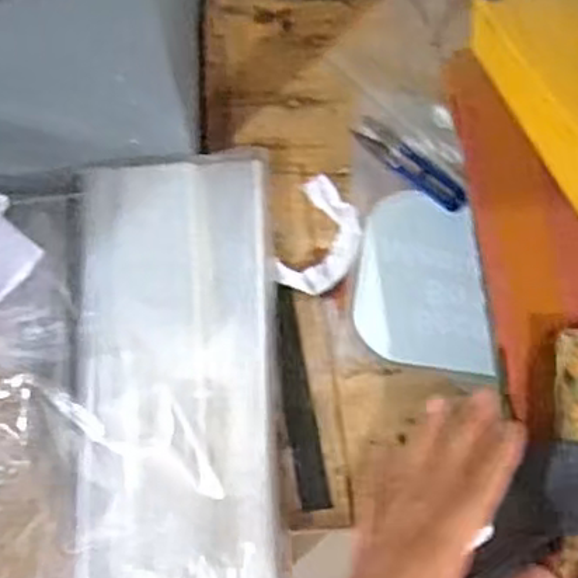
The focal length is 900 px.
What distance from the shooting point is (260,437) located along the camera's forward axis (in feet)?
2.201

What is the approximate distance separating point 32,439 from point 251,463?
167mm

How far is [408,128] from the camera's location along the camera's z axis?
79.0 centimetres

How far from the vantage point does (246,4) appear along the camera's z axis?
836mm

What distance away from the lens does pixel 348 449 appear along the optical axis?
0.689 m

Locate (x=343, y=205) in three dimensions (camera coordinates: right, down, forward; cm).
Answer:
(4.6, -7.1, 76.1)

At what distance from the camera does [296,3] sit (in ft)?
2.746

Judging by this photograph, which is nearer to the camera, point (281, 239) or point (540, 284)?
point (540, 284)

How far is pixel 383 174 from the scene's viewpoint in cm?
77.0

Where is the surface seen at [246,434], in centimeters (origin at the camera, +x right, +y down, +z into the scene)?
(-3.2, 10.8, 66.6)

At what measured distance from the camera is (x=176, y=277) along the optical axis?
2.352ft

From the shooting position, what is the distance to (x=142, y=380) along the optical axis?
68.7 centimetres

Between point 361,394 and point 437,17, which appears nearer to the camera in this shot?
point 361,394

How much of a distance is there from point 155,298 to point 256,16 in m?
0.295

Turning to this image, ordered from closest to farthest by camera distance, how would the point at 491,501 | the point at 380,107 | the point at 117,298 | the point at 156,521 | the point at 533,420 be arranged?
1. the point at 491,501
2. the point at 533,420
3. the point at 156,521
4. the point at 117,298
5. the point at 380,107

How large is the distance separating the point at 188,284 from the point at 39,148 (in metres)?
0.156

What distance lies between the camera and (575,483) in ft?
1.710

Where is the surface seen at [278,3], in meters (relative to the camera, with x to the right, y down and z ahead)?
(-0.009, -0.264, 0.837)

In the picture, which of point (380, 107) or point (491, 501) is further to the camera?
point (380, 107)

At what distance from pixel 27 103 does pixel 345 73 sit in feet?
0.938

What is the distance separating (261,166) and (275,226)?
0.052m

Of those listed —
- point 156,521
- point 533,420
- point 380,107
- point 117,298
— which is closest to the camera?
point 533,420

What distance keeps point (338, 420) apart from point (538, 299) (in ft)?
0.665
